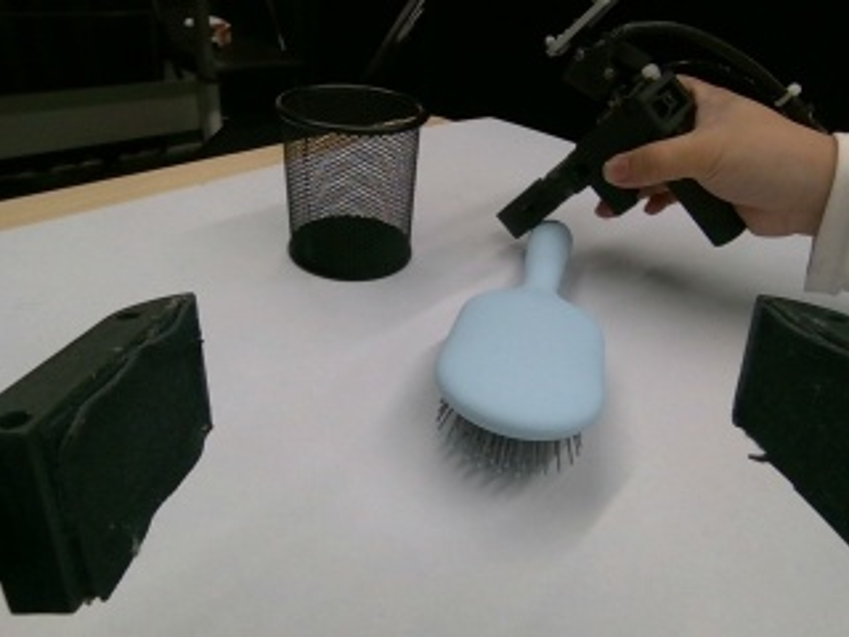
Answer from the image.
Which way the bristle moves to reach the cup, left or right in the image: left.
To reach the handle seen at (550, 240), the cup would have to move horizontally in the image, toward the right.
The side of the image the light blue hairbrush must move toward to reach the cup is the left.
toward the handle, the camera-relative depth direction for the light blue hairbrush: farther
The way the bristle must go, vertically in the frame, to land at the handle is up.
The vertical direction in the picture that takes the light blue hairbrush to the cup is up.
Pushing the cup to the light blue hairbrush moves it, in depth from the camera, closer
